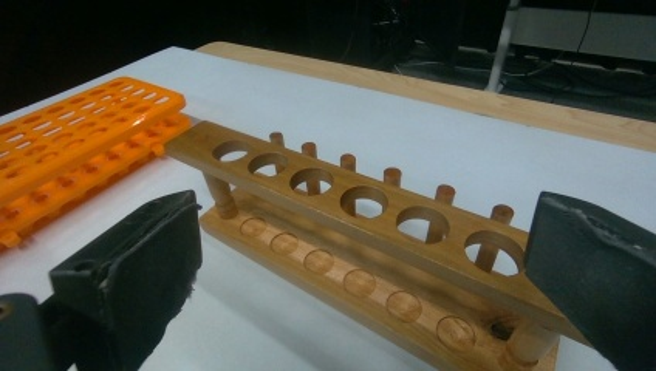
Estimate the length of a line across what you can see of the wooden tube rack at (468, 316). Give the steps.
Real size ≈ 22.3 cm
Opposite edges: (194, 128), (558, 336)
Size in pixels = √((558 - 194)² + (336 - 128)²) = 419 px
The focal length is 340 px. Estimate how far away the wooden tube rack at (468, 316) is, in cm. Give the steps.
Distance from the camera = focal length × real size / size in pixels = 340 × 22.3 / 419 = 18.1 cm
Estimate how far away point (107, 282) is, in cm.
5.6
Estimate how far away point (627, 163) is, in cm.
29.1
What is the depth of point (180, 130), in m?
0.36
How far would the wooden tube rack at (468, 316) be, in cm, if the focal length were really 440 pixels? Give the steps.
Distance from the camera = focal length × real size / size in pixels = 440 × 22.3 / 419 = 23.4 cm
